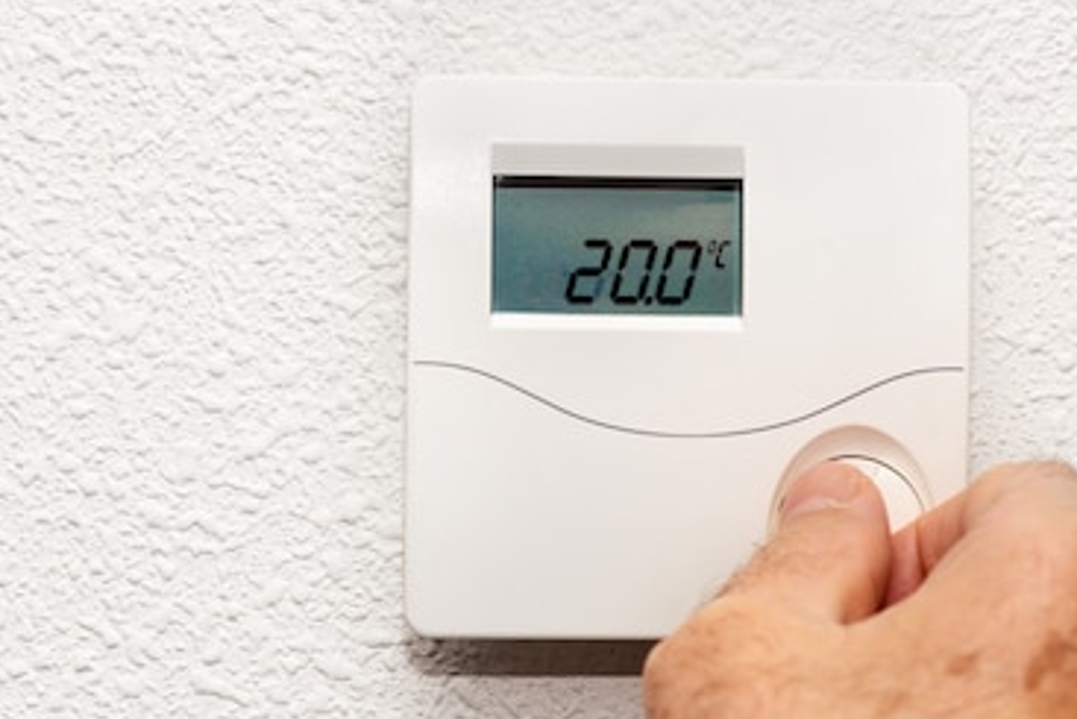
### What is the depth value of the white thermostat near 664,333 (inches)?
18.2

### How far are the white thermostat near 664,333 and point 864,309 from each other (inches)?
1.5

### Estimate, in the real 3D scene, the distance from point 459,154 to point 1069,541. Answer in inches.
5.4

